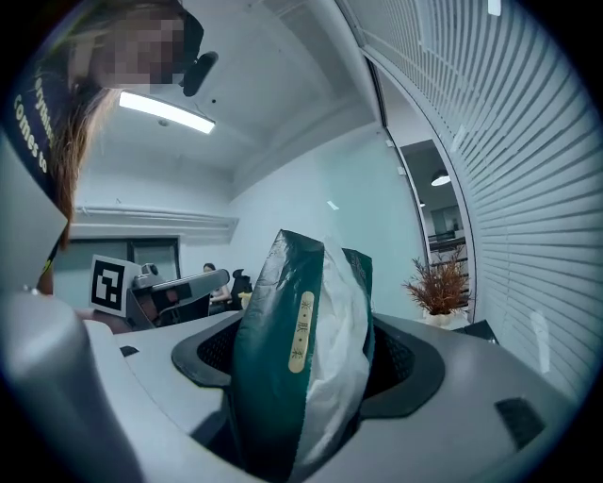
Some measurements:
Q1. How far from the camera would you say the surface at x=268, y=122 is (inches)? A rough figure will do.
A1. 77 in.

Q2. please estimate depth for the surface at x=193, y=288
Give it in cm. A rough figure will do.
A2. 15 cm.

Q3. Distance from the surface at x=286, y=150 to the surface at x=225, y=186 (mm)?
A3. 1668 mm.

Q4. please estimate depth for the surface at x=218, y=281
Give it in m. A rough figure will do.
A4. 0.18 m.

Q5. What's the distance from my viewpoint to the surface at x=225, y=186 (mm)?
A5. 2840 mm.

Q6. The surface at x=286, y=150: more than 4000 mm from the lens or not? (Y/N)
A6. N.

